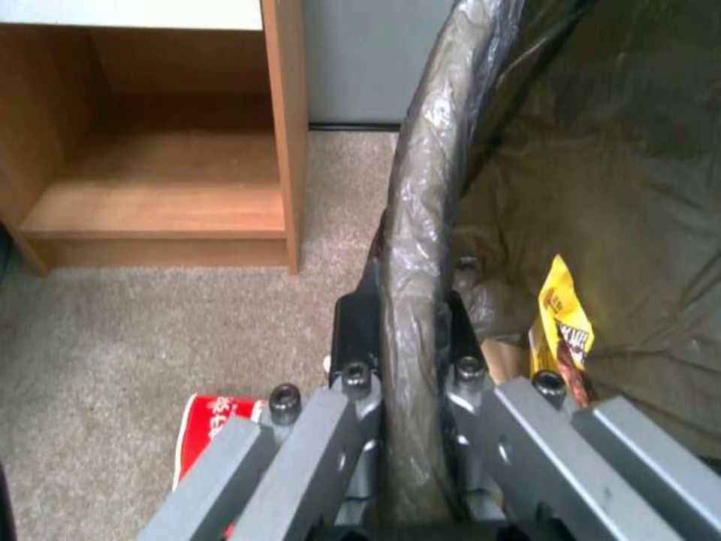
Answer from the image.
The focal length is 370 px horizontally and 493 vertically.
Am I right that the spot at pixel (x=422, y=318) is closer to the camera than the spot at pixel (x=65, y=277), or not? yes
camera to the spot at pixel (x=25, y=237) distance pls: Approximately 51.8 cm.
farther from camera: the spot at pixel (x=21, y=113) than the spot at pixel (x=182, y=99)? no
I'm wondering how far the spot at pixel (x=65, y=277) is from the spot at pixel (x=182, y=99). Just about 30.8 cm.
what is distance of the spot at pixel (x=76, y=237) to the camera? Close to 51.3 cm.
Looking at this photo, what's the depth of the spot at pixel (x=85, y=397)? About 44.7 cm.
